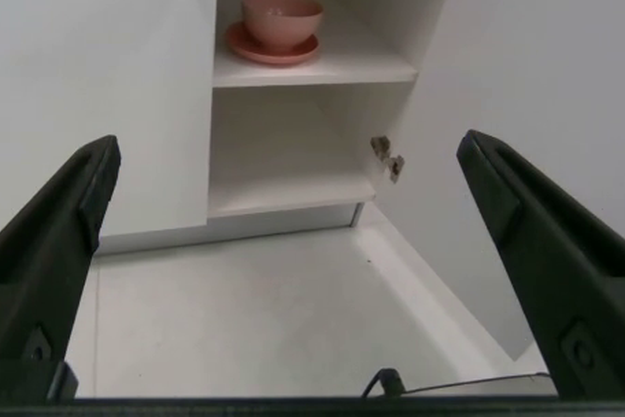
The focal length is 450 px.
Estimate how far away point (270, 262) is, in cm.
90.7
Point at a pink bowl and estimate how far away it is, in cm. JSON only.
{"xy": [291, 18], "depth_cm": 70.4}
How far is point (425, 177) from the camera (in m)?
0.79
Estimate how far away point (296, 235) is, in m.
0.97
